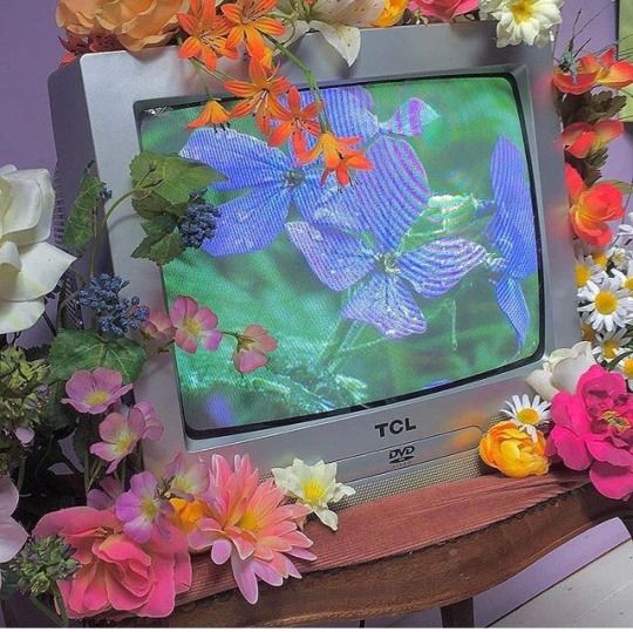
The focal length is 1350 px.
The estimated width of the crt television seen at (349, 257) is 47 cm.
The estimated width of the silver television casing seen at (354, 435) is 48 cm.
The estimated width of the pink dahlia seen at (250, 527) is 11 cm.
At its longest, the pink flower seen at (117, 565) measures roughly 12 cm.
